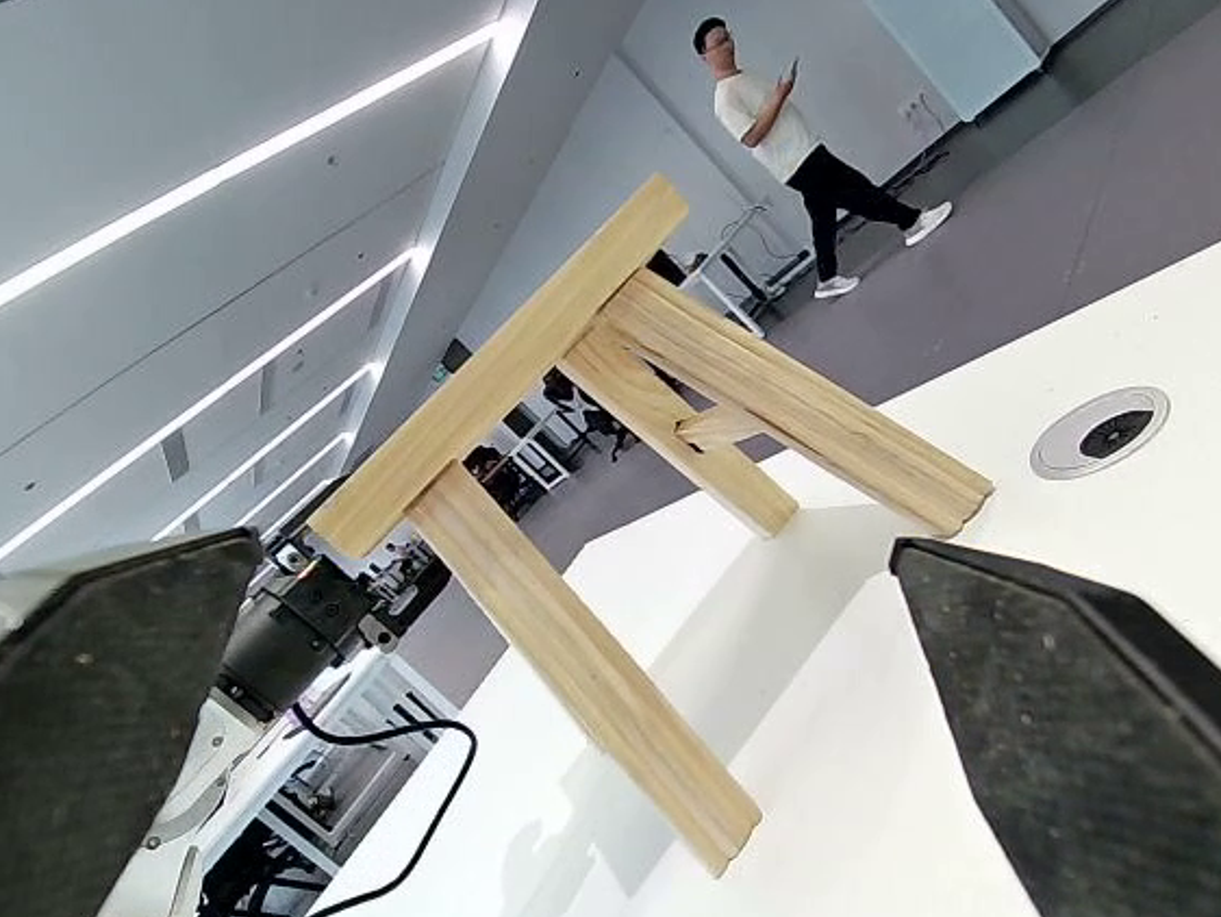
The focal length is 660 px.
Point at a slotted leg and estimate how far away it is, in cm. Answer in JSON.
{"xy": [509, 579], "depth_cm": 29.7}
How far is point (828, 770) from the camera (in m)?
0.28
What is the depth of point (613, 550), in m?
0.82
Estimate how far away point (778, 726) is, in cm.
32.1
